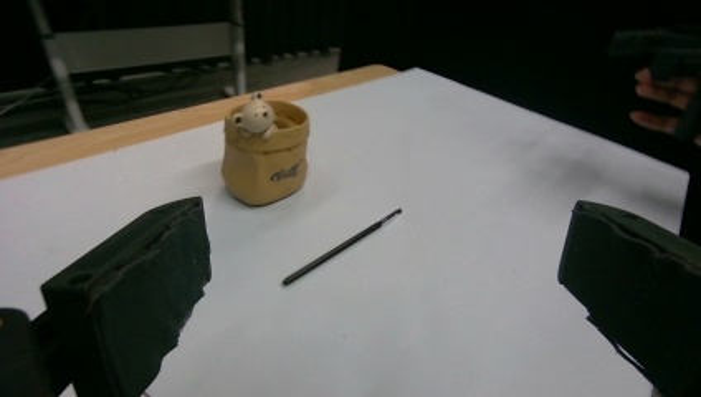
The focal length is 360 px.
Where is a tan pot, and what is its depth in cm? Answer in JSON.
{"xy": [267, 157], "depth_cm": 31.9}
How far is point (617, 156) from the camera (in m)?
0.56
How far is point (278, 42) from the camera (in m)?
2.53
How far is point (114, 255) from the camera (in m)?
0.06
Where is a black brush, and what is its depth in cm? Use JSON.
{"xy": [343, 247], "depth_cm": 31.5}
